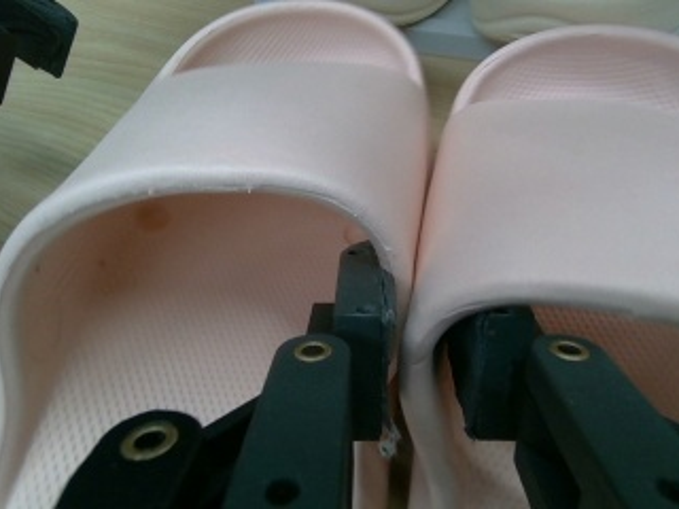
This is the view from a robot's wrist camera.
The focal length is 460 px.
Measured from the camera, pixel x=37, y=66 is 6.9 in away.
The range from the camera to pixel x=5, y=83 is 5.6 in.
Measured from the camera, pixel x=215, y=357 is 5.9 in away.
The actual distance between pixel x=128, y=185 and pixel x=537, y=66 is close to 5.4 in.
Seen from the camera, pixel x=128, y=185 lies at a depth of 3.4 in.
The range from the camera to pixel x=537, y=66 is 6.1 in.
From the viewpoint of this photo, pixel x=149, y=283 is 6.1 in away.
The 3D distance between pixel x=149, y=283 and pixel x=5, y=83 comes to 2.8 in.
